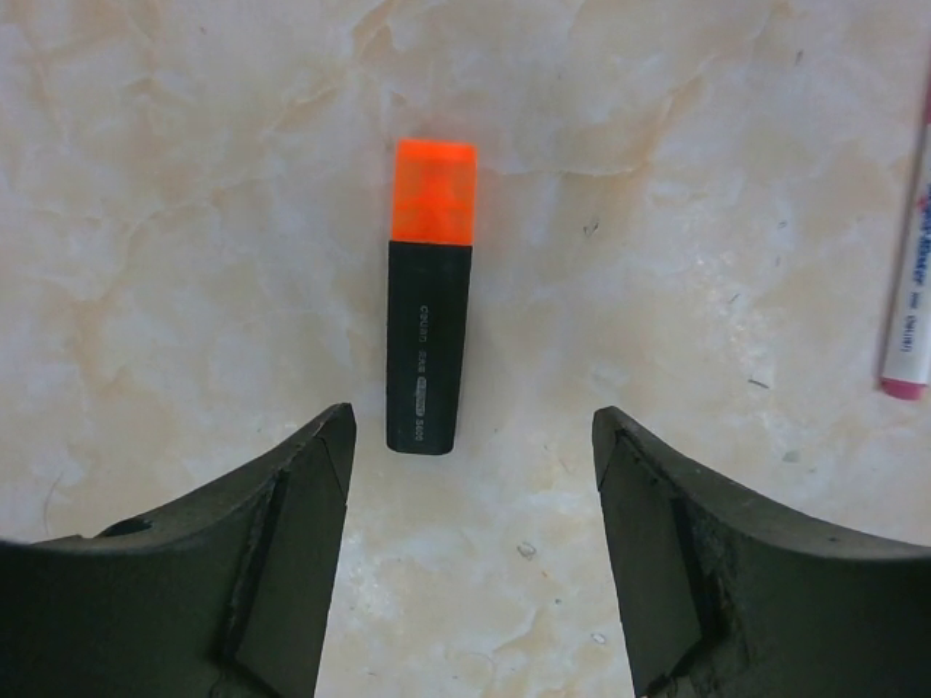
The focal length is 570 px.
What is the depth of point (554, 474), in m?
0.212
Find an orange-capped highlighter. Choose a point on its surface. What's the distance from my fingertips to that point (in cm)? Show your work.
Where the fingertips would meet: pixel (476, 423), depth ≈ 14.9 cm
Orange-capped highlighter: pixel (434, 173), depth ≈ 18.0 cm
Forward = object depth - fingertip depth = 18.0 - 14.9 = 3.1 cm
Right of the fingertips ≈ -1.3 cm
Down from the fingertips ≈ -7.5 cm
Distance = √(forward² + right² + down²) = √(3.1² + (-1.3)² + (-7.5)²) = 8.2 cm
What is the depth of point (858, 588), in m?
0.046
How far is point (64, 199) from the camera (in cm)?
20.0
